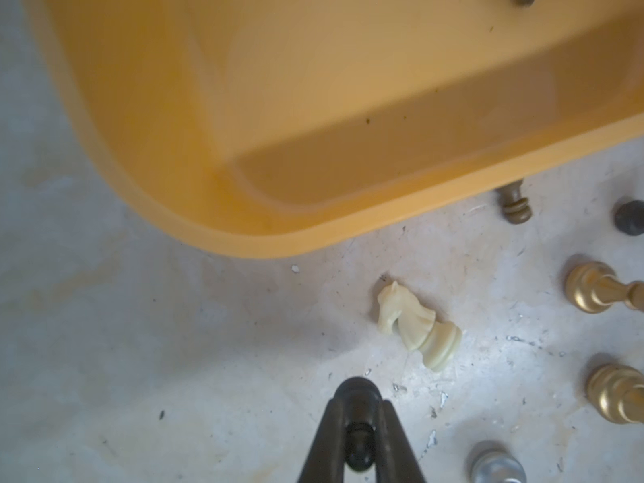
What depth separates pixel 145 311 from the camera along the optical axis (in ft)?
0.469

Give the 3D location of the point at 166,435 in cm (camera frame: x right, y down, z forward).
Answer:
(-7.9, 9.3, 14.3)

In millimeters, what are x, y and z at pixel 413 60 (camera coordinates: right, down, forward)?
(44, -80, 127)

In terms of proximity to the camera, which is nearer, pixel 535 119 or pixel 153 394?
pixel 535 119

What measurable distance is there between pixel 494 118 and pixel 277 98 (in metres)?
0.104

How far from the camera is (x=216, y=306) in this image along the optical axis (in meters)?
0.140

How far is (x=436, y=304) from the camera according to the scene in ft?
0.435

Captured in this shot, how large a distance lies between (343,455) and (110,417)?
0.139 meters

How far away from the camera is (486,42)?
4.90 inches

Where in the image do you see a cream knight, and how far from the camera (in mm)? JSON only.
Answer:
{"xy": [412, 325], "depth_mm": 122}

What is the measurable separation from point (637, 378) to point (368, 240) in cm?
14.9

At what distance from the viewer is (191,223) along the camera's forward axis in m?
0.074

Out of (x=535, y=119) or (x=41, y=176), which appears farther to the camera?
(x=41, y=176)

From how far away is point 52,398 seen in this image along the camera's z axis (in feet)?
0.483

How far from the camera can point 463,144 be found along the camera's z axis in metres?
0.126

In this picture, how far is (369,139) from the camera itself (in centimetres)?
12.9

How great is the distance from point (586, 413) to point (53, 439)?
0.280 m
